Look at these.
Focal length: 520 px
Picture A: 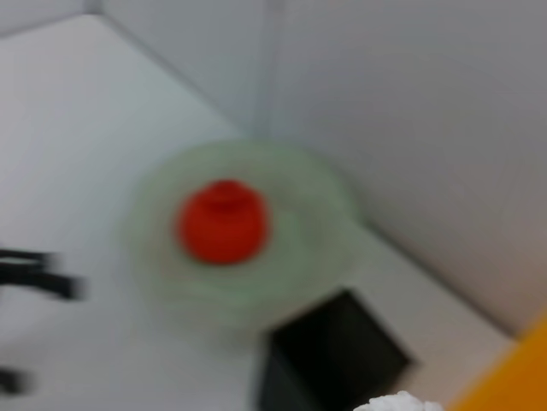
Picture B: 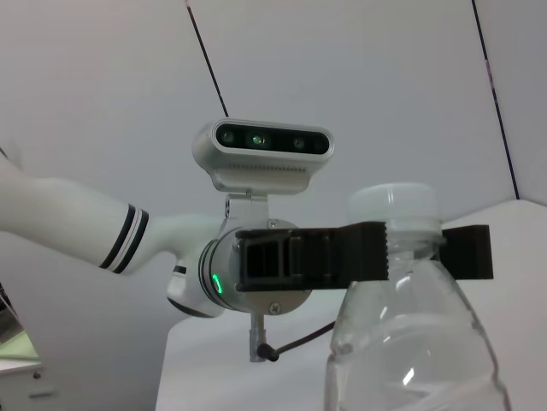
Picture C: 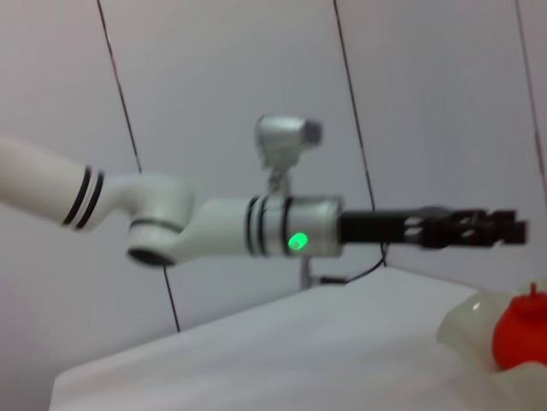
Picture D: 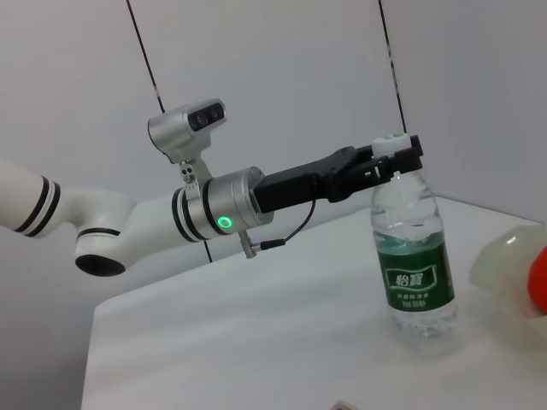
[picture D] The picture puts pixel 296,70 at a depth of 0.878 meters.
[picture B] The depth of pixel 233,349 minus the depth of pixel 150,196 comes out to -0.116 meters.
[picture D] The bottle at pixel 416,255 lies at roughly 0.448 meters from the camera.
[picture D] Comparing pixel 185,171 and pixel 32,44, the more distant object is pixel 32,44.
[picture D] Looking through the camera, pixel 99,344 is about 0.639 meters away.
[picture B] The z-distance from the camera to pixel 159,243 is 0.403 meters.
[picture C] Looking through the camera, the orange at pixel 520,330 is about 0.478 meters away.
